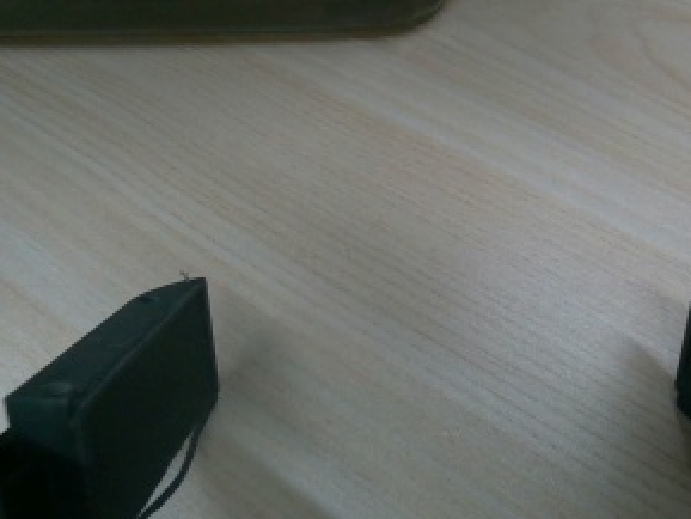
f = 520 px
What depth would a depth sensor at the camera report for the point at (60, 104), in metres? Just the number. -> 0.145
Is the point at (44, 159) in excess of 0.3 meters from the lens? -> Nope
Work out whether the point at (362, 462) or the point at (99, 230) is the more distant one. -> point at (99, 230)
